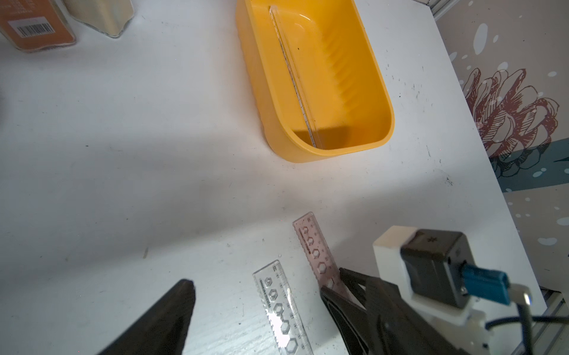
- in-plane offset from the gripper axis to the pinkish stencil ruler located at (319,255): 0.045 meters to the right, 0.100 meters down
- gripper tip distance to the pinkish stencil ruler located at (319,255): 0.153 meters
